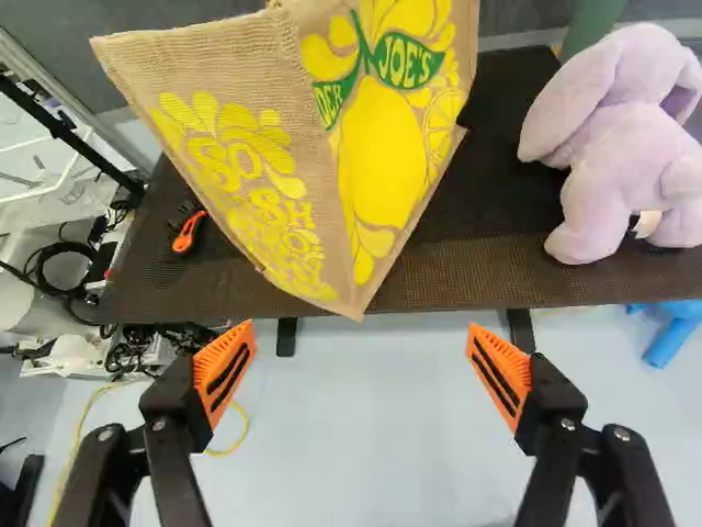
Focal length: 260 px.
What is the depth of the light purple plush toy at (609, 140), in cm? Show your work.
Real size ≈ 26.7 cm
Edge pixels: (609, 34), (609, 254)
Size in the image = 254 − 34 = 220 px
Distance = focal length × real size ÷ size in the image = 260 × 26.7 ÷ 220 = 31.6 cm
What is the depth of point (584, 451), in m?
0.099
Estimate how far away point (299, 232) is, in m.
0.272
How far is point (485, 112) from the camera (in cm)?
53.8
